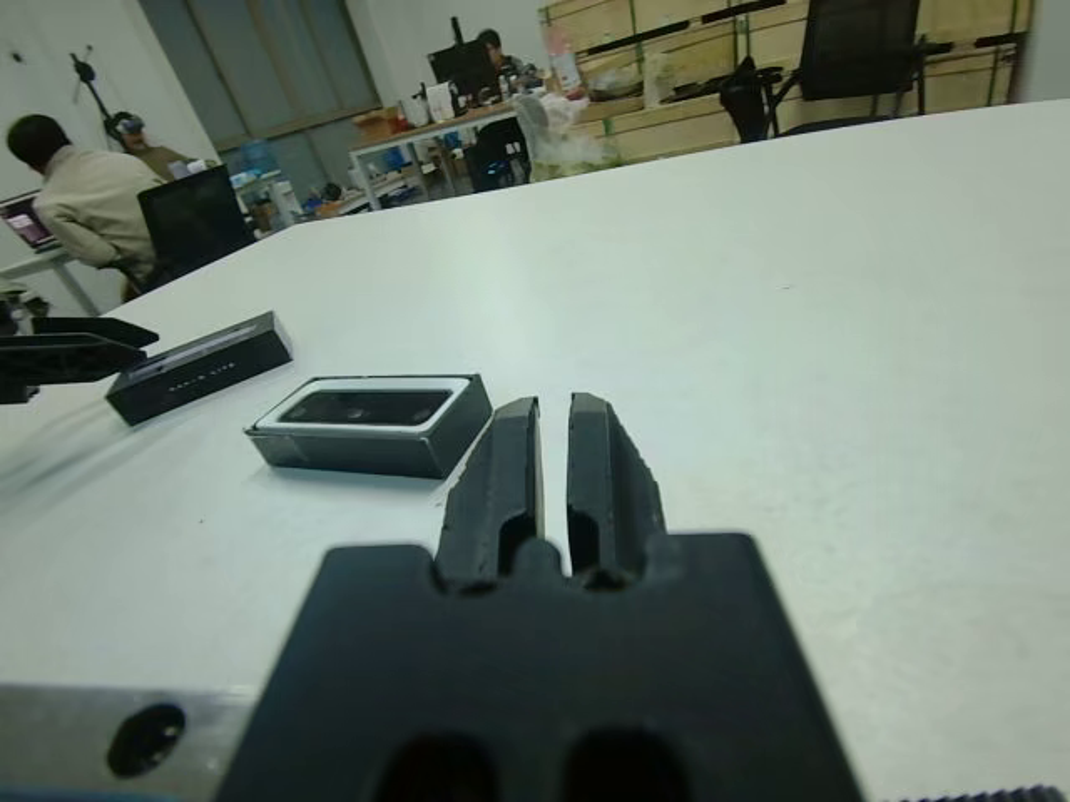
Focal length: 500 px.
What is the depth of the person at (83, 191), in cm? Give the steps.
Real size ≈ 37.1 cm
Endpoints: (60, 240), (102, 152)
Size in the image = √((102 - 60)² + (240 - 152)²) = 98 px
Distance = focal length · real size / size in the image = 500 · 37.1 / 98 = 189.3 cm
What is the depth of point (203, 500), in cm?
23.3
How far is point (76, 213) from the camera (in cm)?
175.4
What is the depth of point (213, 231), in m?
1.910
